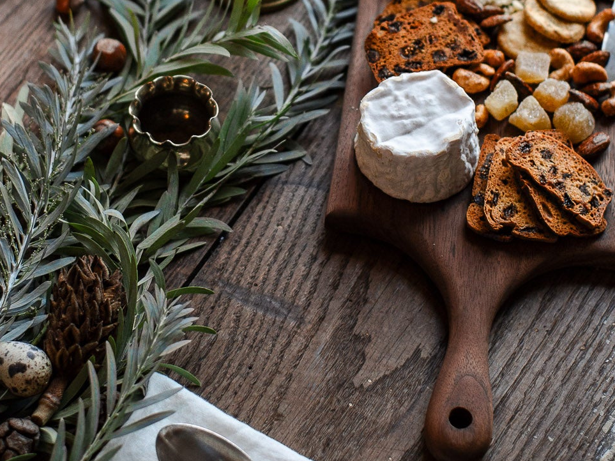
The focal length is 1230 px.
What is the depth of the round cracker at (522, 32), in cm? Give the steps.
Endpoints: (512, 14), (548, 52)
Real size ~ 4.9 cm
Size in pixels = sqrt((548 - 512)**2 + (52 - 14)**2) = 52 px
Distance from the camera = focal length * real size / size in pixels = 1230 * 4.9 / 52 = 115.9 cm
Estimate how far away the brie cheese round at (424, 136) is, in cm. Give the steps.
Endpoints: (417, 71), (417, 203)
Real size ~ 11.0 cm
Size in pixels = 203 - 71 = 132 px
Distance from the camera = focal length * real size / size in pixels = 1230 * 11.0 / 132 = 102.5 cm
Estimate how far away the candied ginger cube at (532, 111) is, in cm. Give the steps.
Endpoints: (524, 98), (548, 129)
Real size ~ 3.5 cm
Size in pixels = sqrt((548 - 524)**2 + (129 - 98)**2) = 39 px
Distance from the camera = focal length * real size / size in pixels = 1230 * 3.5 / 39 = 110.4 cm
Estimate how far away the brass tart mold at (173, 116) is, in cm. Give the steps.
Endpoints: (180, 75), (180, 170)
Real size ~ 8.5 cm
Size in pixels = 170 - 75 = 95 px
Distance from the camera = focal length * real size / size in pixels = 1230 * 8.5 / 95 = 110.1 cm
